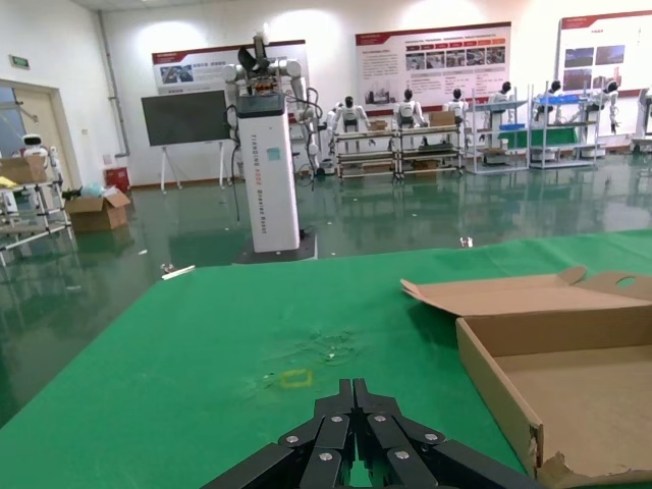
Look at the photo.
Quick one: depth of point [84, 281], in meters? Tell me briefly.
Answer: 3.11 meters from the camera.
Out of point [487, 178] and point [562, 211], which one is the farther away? Tell me briefly.
Answer: It would be point [487, 178].
Is point [252, 130] set back farther from the camera than point [349, 196]?
Answer: No.
what is distance of point [288, 196] to the camera
(in meters) Tell me briefly.
Answer: Approximately 2.81 meters.
Judging from the image, how far is point [349, 196] from point [252, 130], in meters? Tell me briefly.
Answer: That's roughly 2.41 meters.
